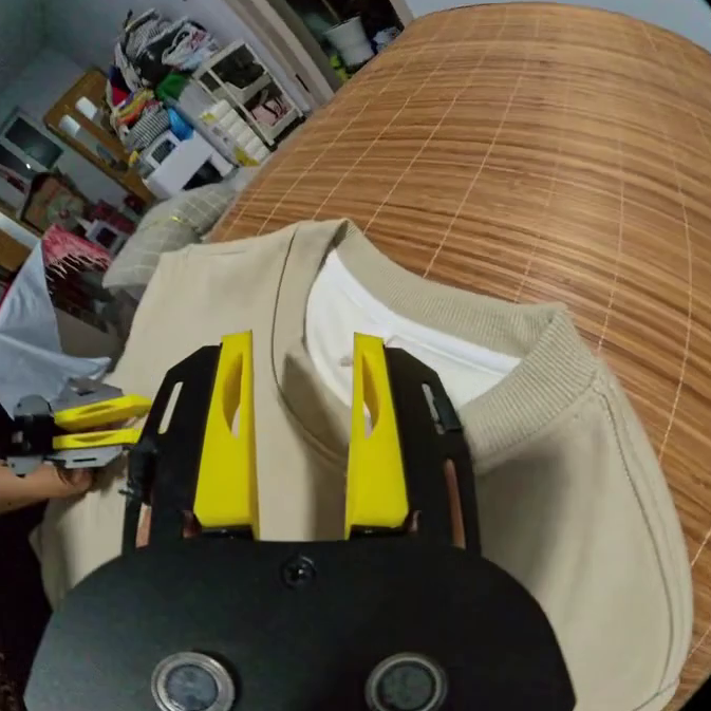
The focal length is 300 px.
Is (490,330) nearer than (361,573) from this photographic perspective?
No

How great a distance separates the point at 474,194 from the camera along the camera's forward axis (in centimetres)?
21.3

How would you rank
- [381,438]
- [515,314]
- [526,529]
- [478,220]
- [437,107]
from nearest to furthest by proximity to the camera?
1. [381,438]
2. [526,529]
3. [515,314]
4. [478,220]
5. [437,107]

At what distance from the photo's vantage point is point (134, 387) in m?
0.31

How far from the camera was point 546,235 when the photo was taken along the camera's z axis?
0.575ft

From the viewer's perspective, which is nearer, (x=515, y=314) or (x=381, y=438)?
(x=381, y=438)

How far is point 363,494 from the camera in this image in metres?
0.07

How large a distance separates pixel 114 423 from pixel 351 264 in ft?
1.06

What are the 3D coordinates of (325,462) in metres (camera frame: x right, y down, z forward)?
(-0.017, 0.066, 0.177)

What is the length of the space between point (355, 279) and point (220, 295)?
16.0cm

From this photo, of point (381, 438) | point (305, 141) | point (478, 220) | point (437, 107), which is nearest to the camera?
point (381, 438)

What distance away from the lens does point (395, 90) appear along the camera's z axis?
0.35 m

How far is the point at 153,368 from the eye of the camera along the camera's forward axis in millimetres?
303

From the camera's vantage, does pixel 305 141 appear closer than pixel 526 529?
No

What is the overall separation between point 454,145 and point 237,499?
1.084 ft

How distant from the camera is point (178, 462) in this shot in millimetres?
65

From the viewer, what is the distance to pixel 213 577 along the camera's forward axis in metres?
0.04

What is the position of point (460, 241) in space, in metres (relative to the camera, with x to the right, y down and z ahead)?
(0.078, -0.082, 0.202)

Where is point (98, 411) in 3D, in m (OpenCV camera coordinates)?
(-0.290, 0.067, 0.253)

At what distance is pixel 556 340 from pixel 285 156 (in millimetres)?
431

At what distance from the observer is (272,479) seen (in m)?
0.19

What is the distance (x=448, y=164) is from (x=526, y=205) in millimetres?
90

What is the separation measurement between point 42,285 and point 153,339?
48.54 inches
